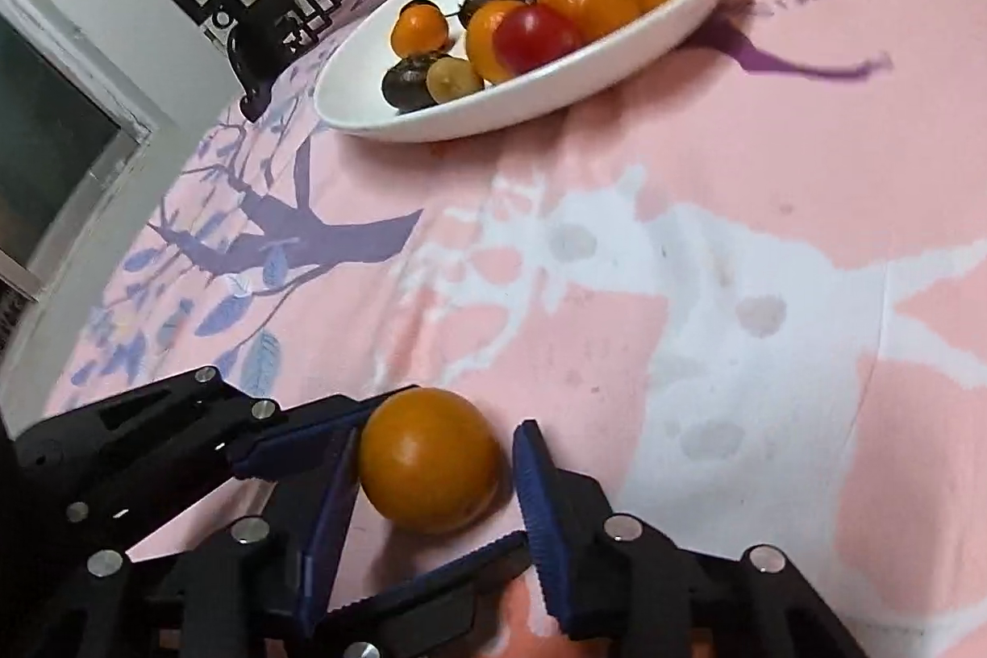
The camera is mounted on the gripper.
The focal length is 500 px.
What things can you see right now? I can see a round orange fruit by my gripper, a white dish of fruit, a patterned cloth and a black object near the far edge.
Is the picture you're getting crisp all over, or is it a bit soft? It's a bit soft, with fine details looking slightly smeared.
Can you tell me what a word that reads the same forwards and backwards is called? A palindrome
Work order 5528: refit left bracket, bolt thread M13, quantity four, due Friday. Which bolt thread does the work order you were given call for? M13
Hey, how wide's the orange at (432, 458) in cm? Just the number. 3.4
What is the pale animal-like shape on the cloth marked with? It has rounded grey spots on its white body.
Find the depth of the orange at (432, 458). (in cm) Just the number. 10.7
